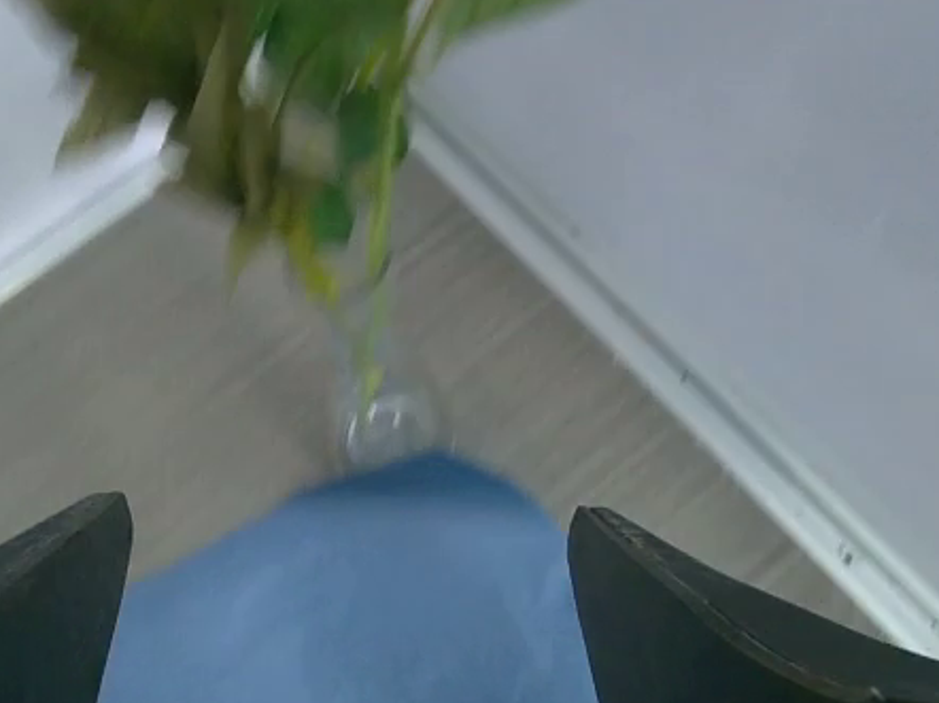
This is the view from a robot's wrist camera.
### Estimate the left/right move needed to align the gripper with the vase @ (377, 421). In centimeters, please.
right 1.1 cm

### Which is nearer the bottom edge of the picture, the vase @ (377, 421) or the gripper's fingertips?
the gripper's fingertips

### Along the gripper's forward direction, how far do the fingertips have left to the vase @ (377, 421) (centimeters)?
about 22.2 cm

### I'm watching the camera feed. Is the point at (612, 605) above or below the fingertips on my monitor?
below

